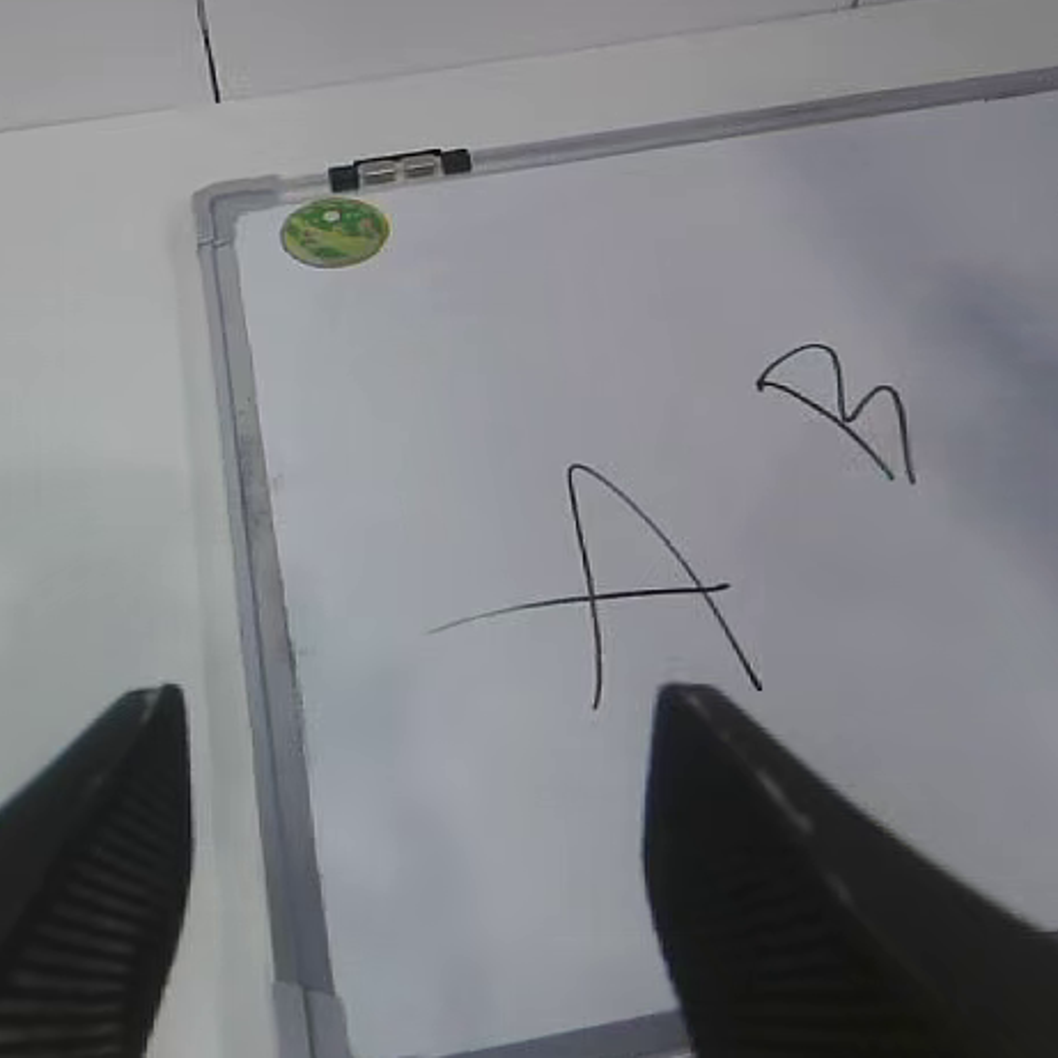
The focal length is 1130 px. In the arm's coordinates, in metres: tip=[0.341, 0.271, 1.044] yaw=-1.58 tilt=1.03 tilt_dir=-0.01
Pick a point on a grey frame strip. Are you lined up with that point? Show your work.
Grey frame strip: pixel (308, 1006)
Spot straight below the gripper: below the image
Offset right in the image ≈ -0.028 m
Offset up in the image ≈ 0.032 m
Image right, in the arm's axes = (cos(yaw), sin(yaw)) = (cos(-1.58), sin(-1.58)) = (-0.009, -1.000)
Image up, in the arm's axes = (-sin(yaw), cos(yaw)) = (1.000, -0.009)
Move = offset right · image right + offset up · image up = -0.028 · (-0.009, -1.000) + 0.032 · (1.000, -0.009) = (0.032, 0.028) m
Goal = tip + move = (0.341, 0.271) + (0.032, 0.028) = (0.373, 0.299) m
Length of the move = √(0.032² + 0.028²) = 0.043 m
Lined up (within 0.02 m)? 0.043 ≥ 0.02, so no
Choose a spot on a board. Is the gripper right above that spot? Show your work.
Board: pixel (747, 405)
Spot straight below the gripper: below the image
Offset right in the image ≈ 0.145 m
Offset up in the image ≈ 0.271 m
Image right, in the arm's axes = (cos(yaw), sin(yaw)) = (cos(-1.58), sin(-1.58)) = (-0.009, -1.000)
Image up, in the arm's axes = (-sin(yaw), cos(yaw)) = (1.000, -0.009)
Move = offset right · image right + offset up · image up = 0.145 · (-0.009, -1.000) + 0.271 · (1.000, -0.009) = (0.270, -0.147) m
Goal = tip + move = (0.341, 0.271) + (0.270, -0.147) = (0.611, 0.124) m
Length of the move = √(0.270² + (-0.147)²) = 0.307 m
Lined up (within 0.02 m)? 0.307 ≥ 0.02, so no
